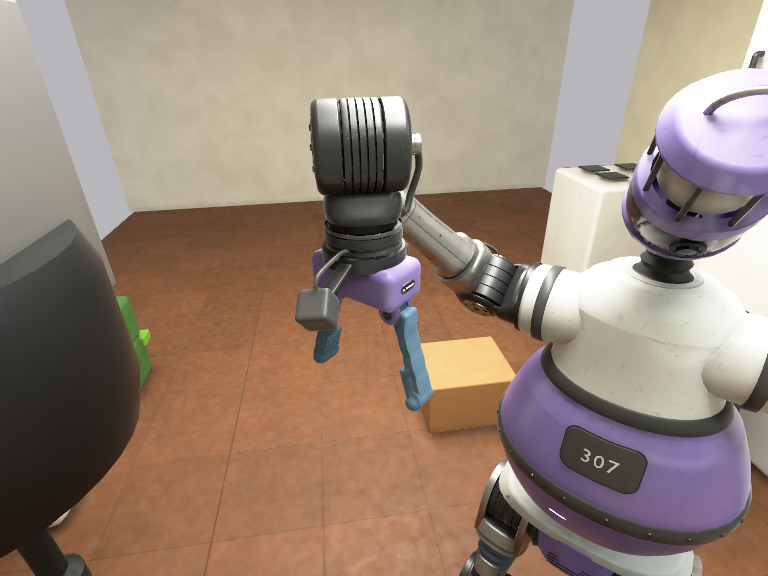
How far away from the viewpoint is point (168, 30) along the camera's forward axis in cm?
444.5

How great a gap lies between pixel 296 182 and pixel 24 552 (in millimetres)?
4862

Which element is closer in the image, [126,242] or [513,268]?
[513,268]

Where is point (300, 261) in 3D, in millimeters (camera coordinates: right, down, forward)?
(-745, -236, 3862)

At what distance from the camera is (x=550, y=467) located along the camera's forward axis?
73.2cm

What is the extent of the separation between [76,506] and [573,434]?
2014 mm

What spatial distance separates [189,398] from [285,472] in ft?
2.552

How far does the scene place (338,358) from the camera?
2.609 meters

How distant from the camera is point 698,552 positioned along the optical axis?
1.563 metres

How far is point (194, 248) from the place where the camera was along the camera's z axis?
13.703 feet

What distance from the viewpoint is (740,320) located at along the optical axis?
574 millimetres

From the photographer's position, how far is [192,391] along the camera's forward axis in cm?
237.5

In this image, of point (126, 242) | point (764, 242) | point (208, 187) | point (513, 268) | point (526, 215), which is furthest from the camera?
point (208, 187)

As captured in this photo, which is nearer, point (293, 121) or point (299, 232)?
point (299, 232)

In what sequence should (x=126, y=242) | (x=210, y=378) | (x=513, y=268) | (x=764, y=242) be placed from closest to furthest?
(x=513, y=268) < (x=764, y=242) < (x=210, y=378) < (x=126, y=242)

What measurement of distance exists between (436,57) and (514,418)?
16.491 feet

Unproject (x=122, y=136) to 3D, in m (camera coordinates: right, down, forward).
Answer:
(-2.921, -1.692, 4.836)

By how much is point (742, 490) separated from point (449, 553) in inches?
46.05

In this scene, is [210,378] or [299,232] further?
[299,232]

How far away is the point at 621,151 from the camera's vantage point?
3.965m

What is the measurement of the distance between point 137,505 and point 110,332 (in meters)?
1.454

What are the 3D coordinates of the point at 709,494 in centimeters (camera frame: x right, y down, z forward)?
(47.8, 30.3, 63.5)

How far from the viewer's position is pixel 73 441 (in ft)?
2.068
